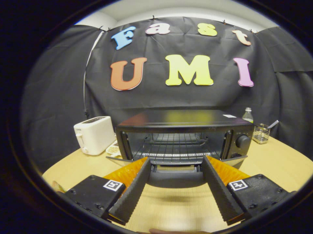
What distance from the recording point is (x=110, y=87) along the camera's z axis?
0.78 m

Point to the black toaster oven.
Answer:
(181,122)

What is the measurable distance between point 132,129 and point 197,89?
2.010 feet

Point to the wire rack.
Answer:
(175, 145)

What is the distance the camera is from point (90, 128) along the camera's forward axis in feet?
1.29

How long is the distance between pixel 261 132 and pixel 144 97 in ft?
2.70

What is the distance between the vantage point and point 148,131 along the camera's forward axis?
0.22m

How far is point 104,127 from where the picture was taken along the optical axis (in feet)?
1.57

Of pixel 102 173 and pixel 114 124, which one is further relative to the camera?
pixel 114 124

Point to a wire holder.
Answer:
[261, 133]

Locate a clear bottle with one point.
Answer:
(248, 114)

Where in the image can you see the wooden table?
(279, 162)

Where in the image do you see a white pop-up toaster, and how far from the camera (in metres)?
(94, 134), 0.410 metres

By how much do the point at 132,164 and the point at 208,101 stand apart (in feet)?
2.28

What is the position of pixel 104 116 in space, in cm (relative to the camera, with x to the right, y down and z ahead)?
(-43.3, -1.5, 80.9)

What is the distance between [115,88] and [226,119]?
0.79 meters

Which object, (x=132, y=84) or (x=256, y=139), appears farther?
(x=132, y=84)

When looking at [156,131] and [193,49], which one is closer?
[156,131]

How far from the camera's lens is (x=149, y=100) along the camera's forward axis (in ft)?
2.44

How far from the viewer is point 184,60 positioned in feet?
2.22

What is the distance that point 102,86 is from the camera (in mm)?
783

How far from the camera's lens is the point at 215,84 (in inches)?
25.41

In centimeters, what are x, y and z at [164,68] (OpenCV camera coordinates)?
(4.5, -40.6, 70.8)
